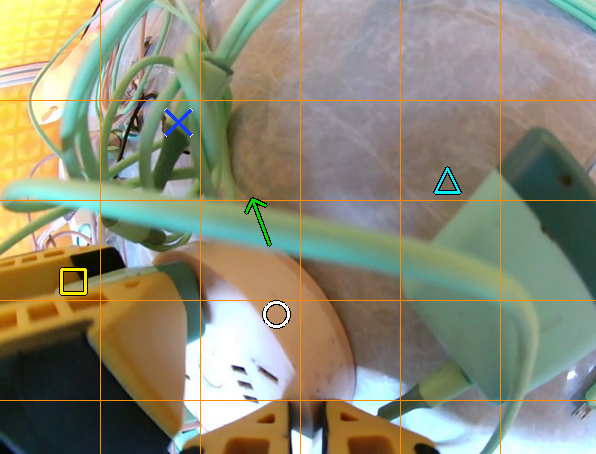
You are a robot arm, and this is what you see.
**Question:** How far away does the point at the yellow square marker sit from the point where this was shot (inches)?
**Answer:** 3.5 inches

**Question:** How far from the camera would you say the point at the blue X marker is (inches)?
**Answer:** 2.9 inches

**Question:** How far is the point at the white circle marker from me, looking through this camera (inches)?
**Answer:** 3.5 inches

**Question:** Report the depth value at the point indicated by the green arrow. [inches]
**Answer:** 4.7 inches

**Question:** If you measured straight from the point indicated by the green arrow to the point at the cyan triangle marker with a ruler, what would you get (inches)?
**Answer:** 2.9 inches

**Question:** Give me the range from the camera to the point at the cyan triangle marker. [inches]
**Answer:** 2.9 inches

